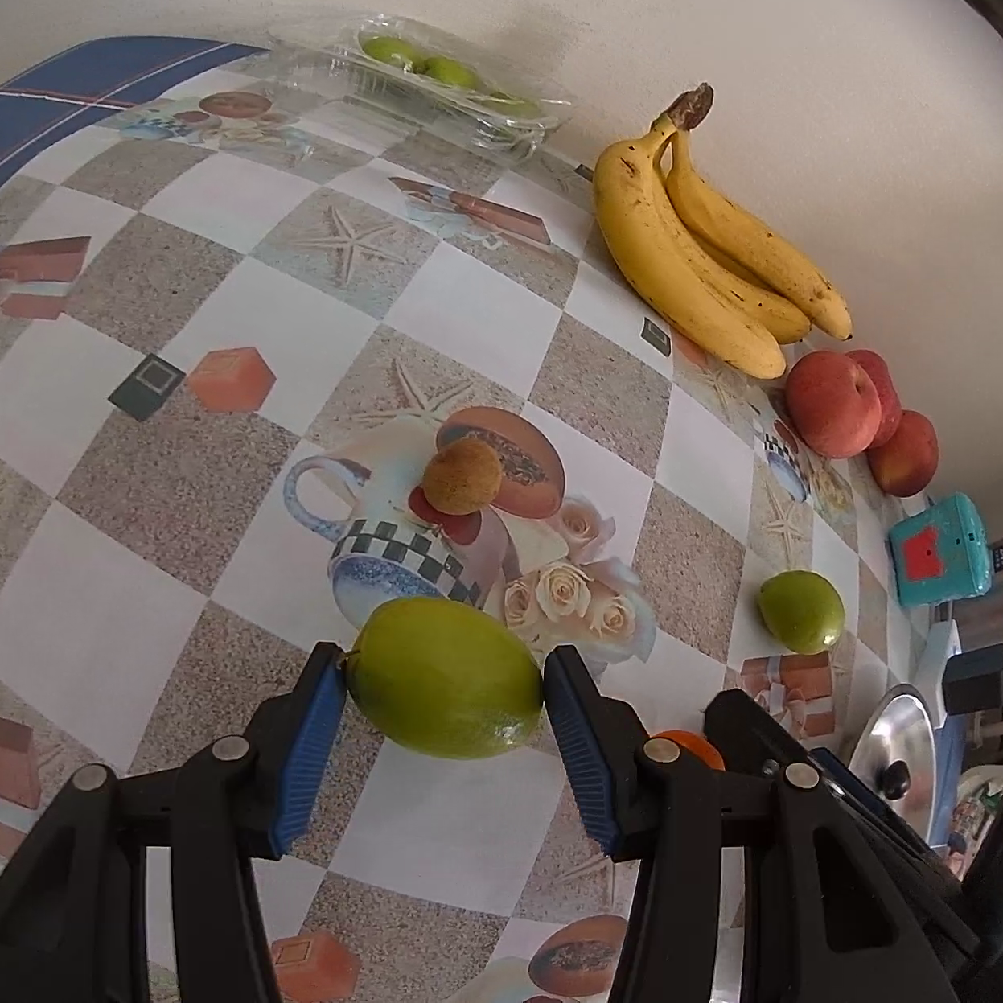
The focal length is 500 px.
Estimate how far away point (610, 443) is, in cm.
19.9
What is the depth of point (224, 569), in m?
0.14
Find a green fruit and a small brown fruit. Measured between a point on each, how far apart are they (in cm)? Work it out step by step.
Green fruit: pixel (437, 674), depth ≈ 10.2 cm
Small brown fruit: pixel (464, 474), depth ≈ 15.3 cm
Gap across the image ≈ 4.8 cm
Depth gap = 15.3 - 10.2 = 5.1 cm
Distance = √(gap across the image² + depth gap²) = √(4.8² + 5.1²) = 7.0 cm
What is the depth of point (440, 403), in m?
0.18
